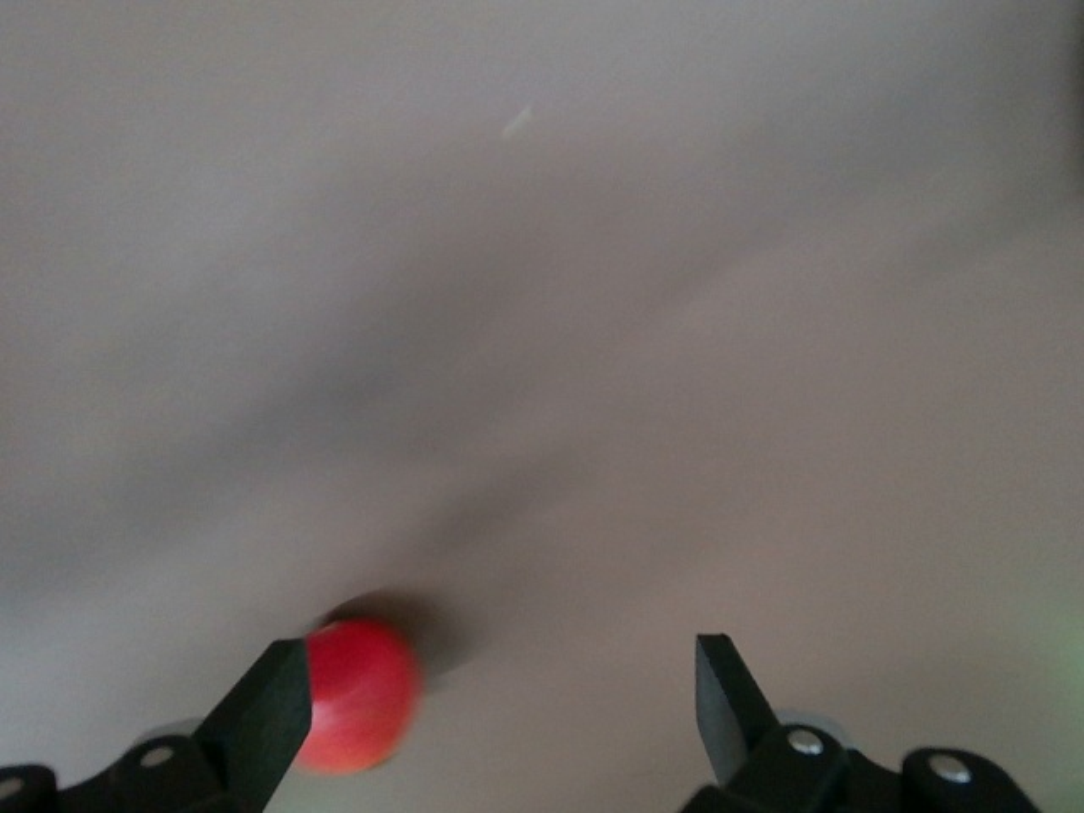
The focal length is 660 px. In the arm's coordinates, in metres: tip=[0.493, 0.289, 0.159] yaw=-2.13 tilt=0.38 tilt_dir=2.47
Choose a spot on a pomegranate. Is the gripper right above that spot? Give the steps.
Pomegranate: at (361, 696)
Where the gripper would land: (534, 374)
Gap right in the picture ~ -0.087 m
Gap up in the picture ~ -0.156 m
Picture right, in the arm's axes = (cos(yaw), sin(yaw)) = (cos(-2.13), sin(-2.13)) = (-0.531, -0.848)
Picture up, in the arm's axes = (-sin(yaw), cos(yaw)) = (0.848, -0.531)
Move = gap right * picture right + gap up * picture up = -0.087 * (-0.531, -0.848) + (-0.156) * (0.848, -0.531) = (-0.086, 0.157) m
Goal = tip + move = (0.493, 0.289) + (-0.086, 0.157) = (0.407, 0.446) m
Distance to move = sqrt((-0.086)**2 + 0.157**2) = 0.179 m
Lined up (within 0.02 m)? 0.179 >= 0.02, so no
